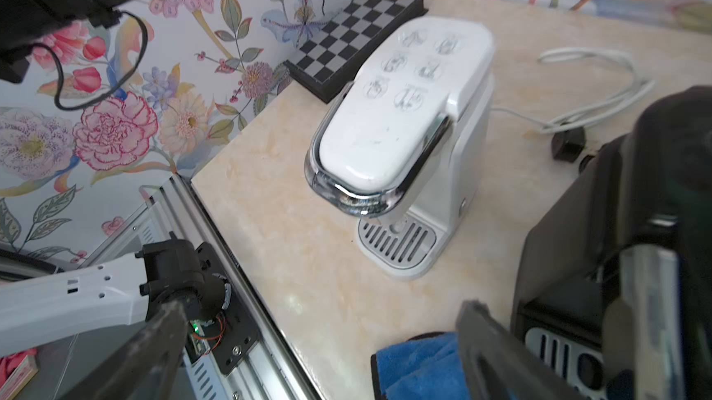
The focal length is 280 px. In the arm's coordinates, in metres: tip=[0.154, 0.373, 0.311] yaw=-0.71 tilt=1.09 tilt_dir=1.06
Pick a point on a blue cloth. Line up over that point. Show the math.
Blue cloth: pixel (416, 376)
Where the gripper would land: (407, 351)
Error right in the picture ≈ 0.008 m
Error up in the picture ≈ -0.020 m
Picture right, in the arm's axes = (cos(yaw), sin(yaw)) = (cos(-0.71), sin(-0.71)) = (0.758, -0.652)
Picture up, in the arm's axes = (-sin(yaw), cos(yaw)) = (0.652, 0.758)
Move = error right × picture right + error up × picture up = 0.008 × (0.758, -0.652) + (-0.020) × (0.652, 0.758) = (-0.007, -0.020) m
Goal = tip + move = (0.154, 0.373) + (-0.007, -0.020) = (0.147, 0.353) m
Length of the move = √((-0.007)² + (-0.020)²) = 0.021 m
Lined up already (within 0.02 m)? 0.021 ≥ 0.02, so no
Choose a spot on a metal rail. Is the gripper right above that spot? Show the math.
Metal rail: pixel (234, 270)
Where the gripper would land: (407, 351)
Error right in the picture ≈ -0.270 m
Error up in the picture ≈ 0.110 m
Picture right, in the arm's axes = (cos(yaw), sin(yaw)) = (cos(-0.71), sin(-0.71)) = (0.758, -0.652)
Picture up, in the arm's axes = (-sin(yaw), cos(yaw)) = (0.652, 0.758)
Move = error right × picture right + error up × picture up = -0.270 × (0.758, -0.652) + 0.110 × (0.652, 0.758) = (-0.133, 0.259) m
Goal = tip + move = (0.154, 0.373) + (-0.133, 0.259) = (0.021, 0.632) m
Length of the move = √((-0.133)² + 0.259²) = 0.291 m
Lined up (within 0.02 m)? 0.291 ≥ 0.02, so no
